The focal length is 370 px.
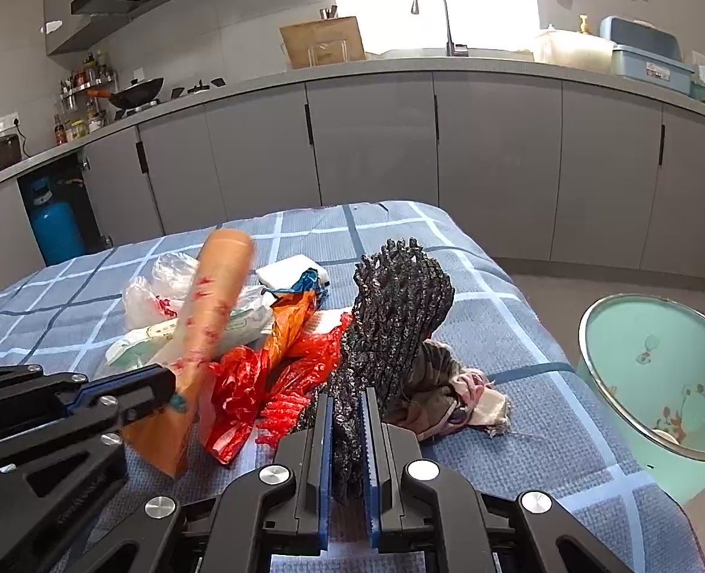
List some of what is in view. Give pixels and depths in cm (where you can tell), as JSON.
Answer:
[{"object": "faucet", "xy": [451, 45], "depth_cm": 128.1}, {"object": "mint-green basin", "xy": [675, 372]}, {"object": "black foam mesh sleeve", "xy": [400, 306]}]

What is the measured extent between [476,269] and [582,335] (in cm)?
13.5

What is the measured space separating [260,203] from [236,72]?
868 mm

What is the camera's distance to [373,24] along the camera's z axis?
4.579 feet

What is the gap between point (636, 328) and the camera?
0.321m

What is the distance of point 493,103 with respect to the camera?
3.328 ft

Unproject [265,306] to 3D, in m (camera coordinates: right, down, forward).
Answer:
(-0.065, 0.015, 0.269)

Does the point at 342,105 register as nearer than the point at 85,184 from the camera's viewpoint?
Yes

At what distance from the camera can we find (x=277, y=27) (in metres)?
1.483

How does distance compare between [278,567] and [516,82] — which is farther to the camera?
[516,82]

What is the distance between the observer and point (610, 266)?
1162 mm

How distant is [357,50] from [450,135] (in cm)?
67.6

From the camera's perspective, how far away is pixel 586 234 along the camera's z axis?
1.136m

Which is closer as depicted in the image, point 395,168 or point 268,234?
point 268,234

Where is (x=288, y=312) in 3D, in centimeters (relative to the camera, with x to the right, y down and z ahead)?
(-4.8, 2.0, 27.4)

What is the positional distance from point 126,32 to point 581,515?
8.945 ft

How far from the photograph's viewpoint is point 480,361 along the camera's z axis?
0.842 ft

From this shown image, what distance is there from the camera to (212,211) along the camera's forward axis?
146.5cm
